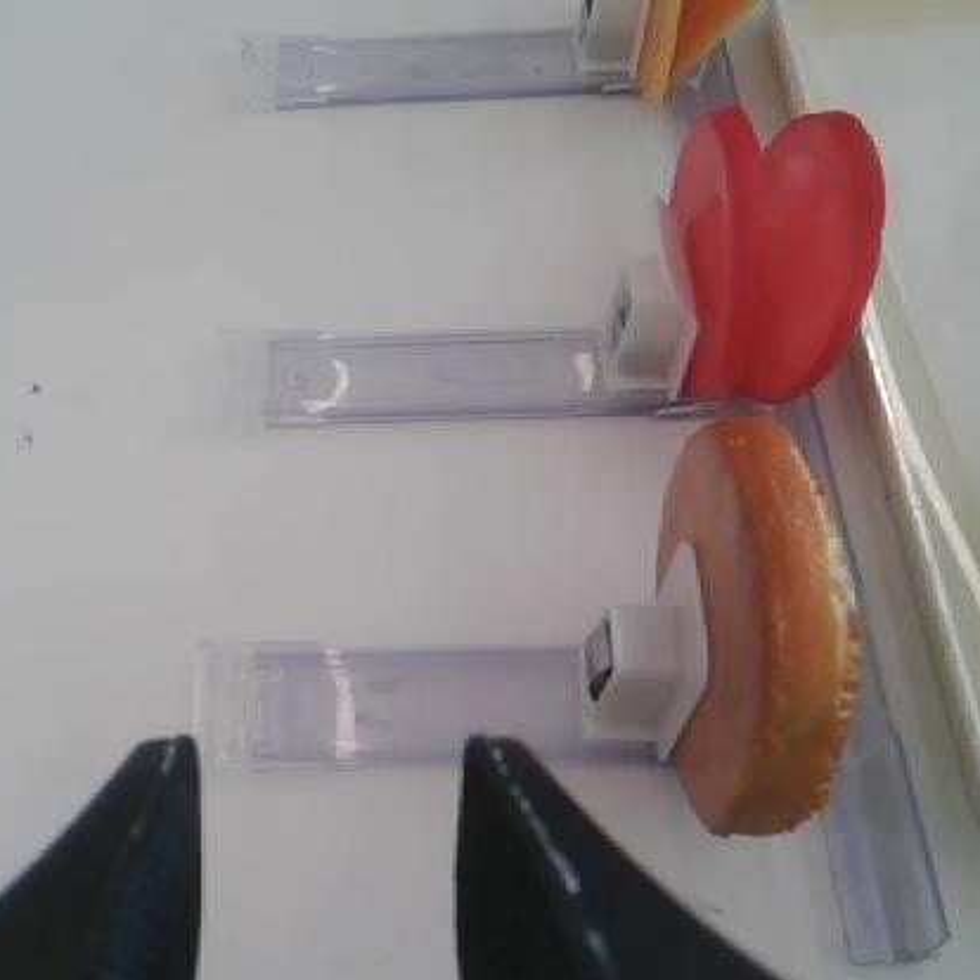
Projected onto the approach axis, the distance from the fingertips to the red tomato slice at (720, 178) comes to 8.5 in.
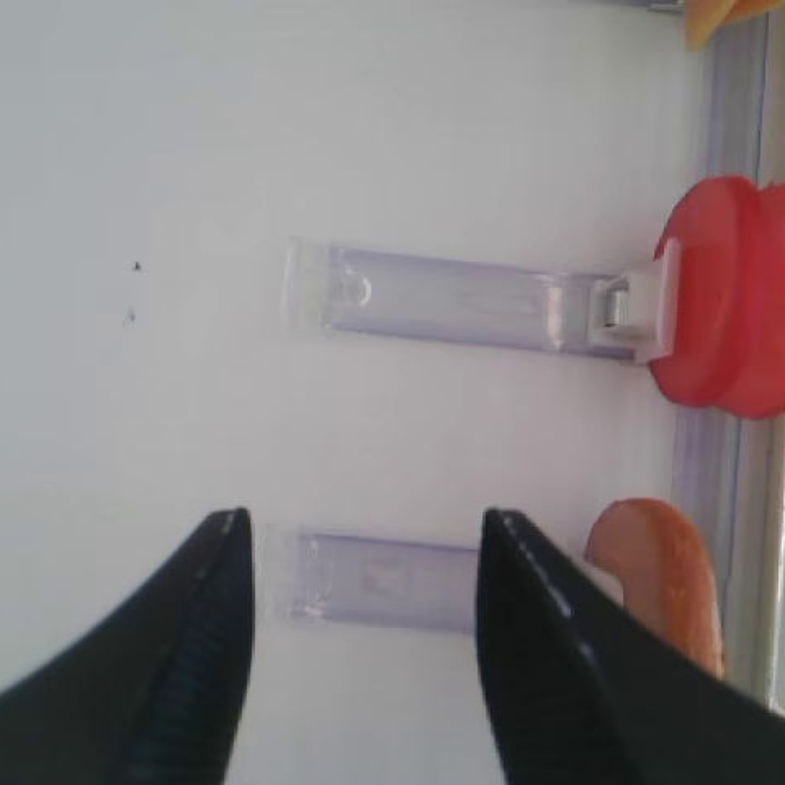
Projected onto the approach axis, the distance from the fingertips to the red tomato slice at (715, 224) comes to 6.4 in.
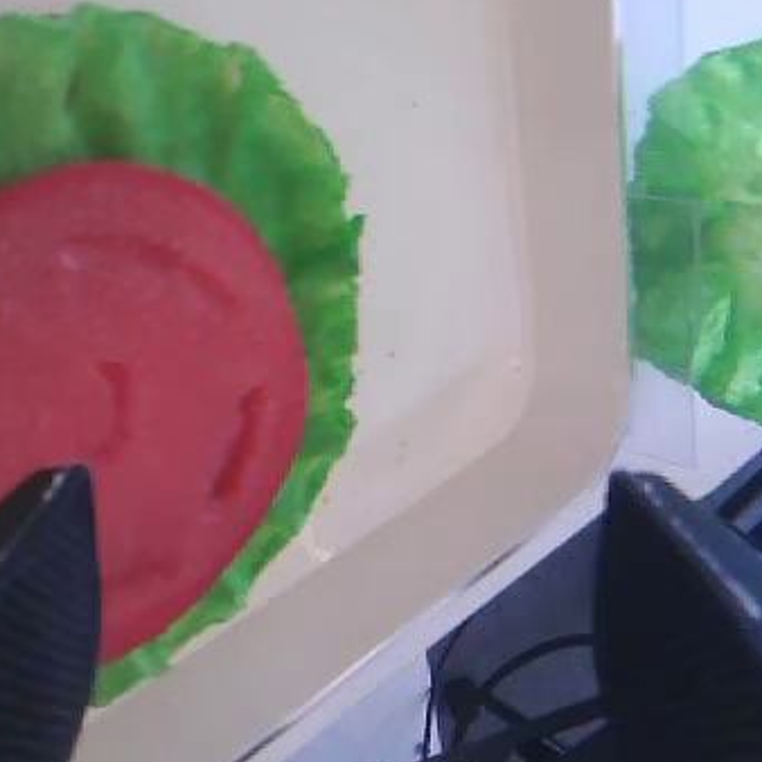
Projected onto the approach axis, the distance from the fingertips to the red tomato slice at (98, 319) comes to 2.0 in.
